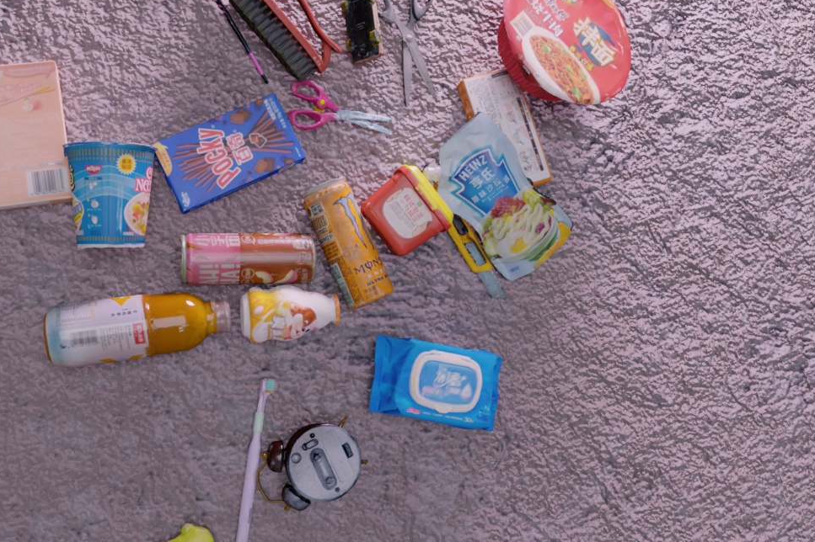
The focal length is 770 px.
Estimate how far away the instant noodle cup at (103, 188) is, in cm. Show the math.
Edge pixels: (109, 141), (109, 247)
Physical span ≈ 11.4 cm
Span in the image = 247 − 141 = 106 px
Distance = focal length × physical span ÷ span in the image = 770 × 11.4 ÷ 106 = 82.8 cm
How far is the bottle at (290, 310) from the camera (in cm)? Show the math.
Edge pixels: (241, 315), (340, 310)
Physical span ≈ 11.1 cm
Span in the image = √((340 − 241)² + (315 − 310)²) = 99 px
Distance = focal length × physical span ÷ span in the image = 770 × 11.1 ÷ 99 = 86.3 cm
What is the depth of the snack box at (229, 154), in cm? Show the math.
Edge pixels: (166, 180), (292, 125)
Physical span ≈ 15.9 cm
Span in the image = √((292 − 166)² + (180 − 125)²) = 137 px
Distance = focal length × physical span ÷ span in the image = 770 × 15.9 ÷ 137 = 89.4 cm
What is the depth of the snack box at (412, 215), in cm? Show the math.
Edge pixels: (397, 168), (445, 231)
Physical span ≈ 9.2 cm
Span in the image = √((445 − 397)² + (231 − 168)²) = 79 px
Distance = focal length × physical span ÷ span in the image = 770 × 9.2 ÷ 79 = 89.7 cm
